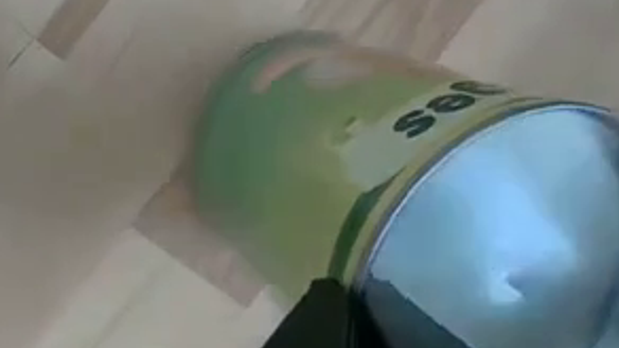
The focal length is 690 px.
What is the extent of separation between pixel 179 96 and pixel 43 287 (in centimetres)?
6.8

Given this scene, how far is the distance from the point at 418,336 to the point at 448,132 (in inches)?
1.57

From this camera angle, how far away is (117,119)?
195 millimetres

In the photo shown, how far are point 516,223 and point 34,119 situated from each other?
13.0cm

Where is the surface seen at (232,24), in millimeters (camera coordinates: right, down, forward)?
(-23, -43, 202)

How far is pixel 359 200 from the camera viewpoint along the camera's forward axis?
11.5 cm

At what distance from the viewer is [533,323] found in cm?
13.4

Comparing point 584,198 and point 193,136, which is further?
point 193,136

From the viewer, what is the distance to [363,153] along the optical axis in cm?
12.3

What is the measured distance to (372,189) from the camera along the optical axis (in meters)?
0.11

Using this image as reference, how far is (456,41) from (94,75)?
4.55 inches

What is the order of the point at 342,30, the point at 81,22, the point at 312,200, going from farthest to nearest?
the point at 342,30, the point at 81,22, the point at 312,200

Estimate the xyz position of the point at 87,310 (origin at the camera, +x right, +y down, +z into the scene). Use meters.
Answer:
(-0.066, 0.040, 0.200)

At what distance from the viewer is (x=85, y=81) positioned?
7.48 inches

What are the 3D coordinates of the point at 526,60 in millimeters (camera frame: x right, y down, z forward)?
(74, -38, 239)

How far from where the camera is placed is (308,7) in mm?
209

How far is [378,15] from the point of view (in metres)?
0.22

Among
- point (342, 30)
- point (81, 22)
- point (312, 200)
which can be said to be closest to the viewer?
point (312, 200)

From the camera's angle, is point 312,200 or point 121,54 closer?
point 312,200

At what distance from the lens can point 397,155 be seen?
0.12m

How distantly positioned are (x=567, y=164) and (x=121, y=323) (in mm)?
137

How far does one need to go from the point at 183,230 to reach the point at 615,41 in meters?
0.17

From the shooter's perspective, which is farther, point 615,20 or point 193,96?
point 615,20
